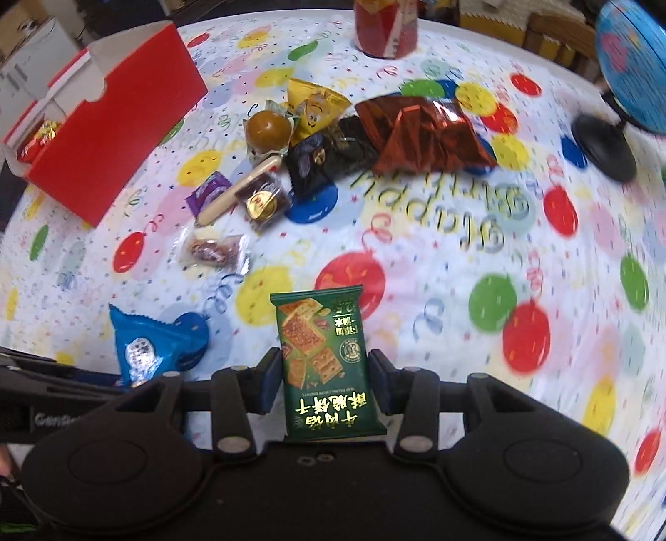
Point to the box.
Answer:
(121, 125)

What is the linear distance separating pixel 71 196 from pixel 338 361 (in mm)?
285

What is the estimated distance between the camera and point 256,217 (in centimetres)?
20.7

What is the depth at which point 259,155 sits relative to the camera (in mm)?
235

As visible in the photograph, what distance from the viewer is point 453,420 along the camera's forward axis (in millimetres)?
160

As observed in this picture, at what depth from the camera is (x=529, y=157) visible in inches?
8.65

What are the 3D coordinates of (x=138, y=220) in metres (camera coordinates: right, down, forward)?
(-0.176, -0.059, 0.248)

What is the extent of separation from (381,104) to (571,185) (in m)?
0.187

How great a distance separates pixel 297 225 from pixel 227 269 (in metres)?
0.060

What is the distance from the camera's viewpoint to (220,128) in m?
0.272

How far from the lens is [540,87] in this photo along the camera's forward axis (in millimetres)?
251

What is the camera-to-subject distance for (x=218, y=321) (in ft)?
0.678

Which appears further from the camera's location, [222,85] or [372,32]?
[222,85]

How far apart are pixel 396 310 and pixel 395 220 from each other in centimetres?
6.5

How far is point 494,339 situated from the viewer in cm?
17.8

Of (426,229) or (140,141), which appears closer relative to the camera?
(426,229)

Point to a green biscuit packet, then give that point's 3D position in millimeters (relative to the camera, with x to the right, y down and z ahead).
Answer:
[325, 362], at (-1, 38, 144)

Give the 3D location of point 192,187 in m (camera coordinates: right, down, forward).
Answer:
(-0.120, -0.086, 0.250)

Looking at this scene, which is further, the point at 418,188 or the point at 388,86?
the point at 388,86
